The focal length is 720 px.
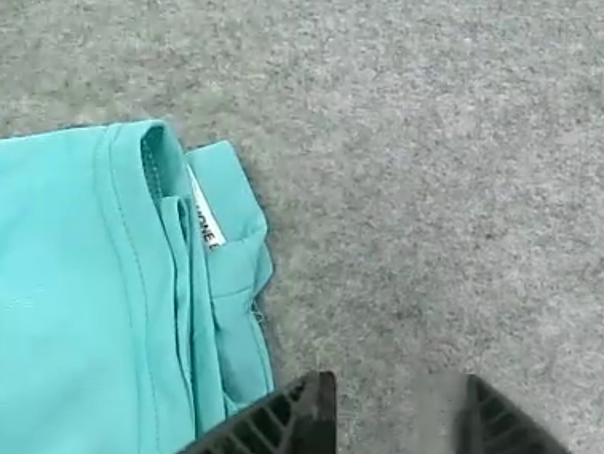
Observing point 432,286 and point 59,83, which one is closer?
point 432,286

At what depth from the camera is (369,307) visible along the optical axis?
0.275 metres

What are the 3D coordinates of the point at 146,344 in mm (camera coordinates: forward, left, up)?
(238, 50, -38)

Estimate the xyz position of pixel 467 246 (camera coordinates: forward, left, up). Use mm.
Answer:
(293, -68, -8)

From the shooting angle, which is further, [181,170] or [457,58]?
[457,58]

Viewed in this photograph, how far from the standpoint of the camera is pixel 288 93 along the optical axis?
1.062 feet

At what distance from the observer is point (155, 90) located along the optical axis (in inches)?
12.49

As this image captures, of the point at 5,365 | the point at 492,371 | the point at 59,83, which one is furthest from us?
the point at 59,83

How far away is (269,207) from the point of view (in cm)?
29.3

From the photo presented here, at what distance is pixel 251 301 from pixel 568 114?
0.182 metres

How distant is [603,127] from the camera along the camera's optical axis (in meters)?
0.333

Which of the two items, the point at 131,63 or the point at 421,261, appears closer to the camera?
the point at 421,261

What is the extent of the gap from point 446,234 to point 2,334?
16.7 cm

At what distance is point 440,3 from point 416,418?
21.2 cm

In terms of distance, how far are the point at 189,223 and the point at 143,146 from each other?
3.3cm

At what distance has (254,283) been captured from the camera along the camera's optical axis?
263 mm

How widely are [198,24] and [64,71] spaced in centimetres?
6.2

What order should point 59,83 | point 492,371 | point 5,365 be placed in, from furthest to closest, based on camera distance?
1. point 59,83
2. point 492,371
3. point 5,365

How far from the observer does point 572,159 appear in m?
0.322

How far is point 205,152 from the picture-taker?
0.931 ft

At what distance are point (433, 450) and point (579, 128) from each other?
172 millimetres

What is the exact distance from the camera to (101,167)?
265mm

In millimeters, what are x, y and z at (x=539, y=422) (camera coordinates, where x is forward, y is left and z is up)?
(258, -88, -73)
